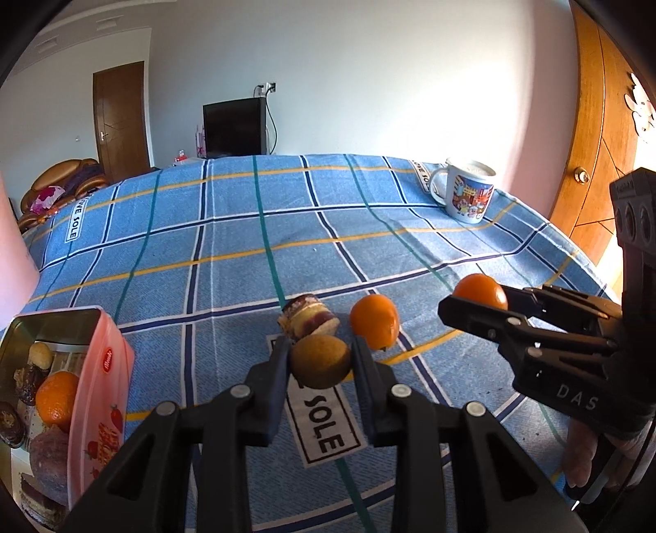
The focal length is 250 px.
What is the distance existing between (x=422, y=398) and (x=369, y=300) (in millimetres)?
100

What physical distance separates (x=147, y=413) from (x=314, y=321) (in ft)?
0.42

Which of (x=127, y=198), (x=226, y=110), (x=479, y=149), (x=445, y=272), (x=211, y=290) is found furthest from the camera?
(x=226, y=110)

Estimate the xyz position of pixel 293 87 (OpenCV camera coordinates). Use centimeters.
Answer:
(-16.3, -116.2, 117.5)

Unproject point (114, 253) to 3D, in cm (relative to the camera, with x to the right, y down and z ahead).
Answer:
(-26.1, -3.4, 23.6)

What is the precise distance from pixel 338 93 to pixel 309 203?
114.4 centimetres

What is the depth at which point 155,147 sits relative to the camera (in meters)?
2.89

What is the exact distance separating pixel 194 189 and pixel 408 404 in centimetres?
35.5

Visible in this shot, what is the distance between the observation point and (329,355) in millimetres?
104

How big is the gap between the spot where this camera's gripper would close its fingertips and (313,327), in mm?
21

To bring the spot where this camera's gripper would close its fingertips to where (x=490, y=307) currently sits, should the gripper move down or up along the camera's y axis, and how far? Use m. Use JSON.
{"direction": "up", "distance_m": 0.021}

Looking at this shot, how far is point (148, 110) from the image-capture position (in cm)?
255.0

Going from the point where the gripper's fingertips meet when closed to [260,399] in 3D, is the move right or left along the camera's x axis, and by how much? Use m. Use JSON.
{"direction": "left", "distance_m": 0.020}

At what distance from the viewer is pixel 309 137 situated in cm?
131.4

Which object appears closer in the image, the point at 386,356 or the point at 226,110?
the point at 386,356

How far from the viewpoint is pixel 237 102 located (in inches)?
50.21

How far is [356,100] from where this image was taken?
3.358 feet

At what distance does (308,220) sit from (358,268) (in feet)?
0.36

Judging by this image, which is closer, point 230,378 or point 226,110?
point 230,378

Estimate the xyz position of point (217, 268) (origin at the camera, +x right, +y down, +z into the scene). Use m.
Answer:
(-0.100, -0.012, 0.229)

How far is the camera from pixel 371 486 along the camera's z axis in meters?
0.10

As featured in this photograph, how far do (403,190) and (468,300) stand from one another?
323 mm

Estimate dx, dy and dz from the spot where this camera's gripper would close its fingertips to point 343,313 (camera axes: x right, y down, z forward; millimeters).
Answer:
(18, -9, 66)

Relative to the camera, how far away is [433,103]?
2.667 ft

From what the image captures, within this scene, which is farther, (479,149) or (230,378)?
(479,149)

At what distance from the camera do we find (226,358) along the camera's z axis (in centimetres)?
15.5

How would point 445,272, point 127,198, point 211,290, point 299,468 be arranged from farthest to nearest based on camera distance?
point 127,198 > point 445,272 > point 211,290 > point 299,468
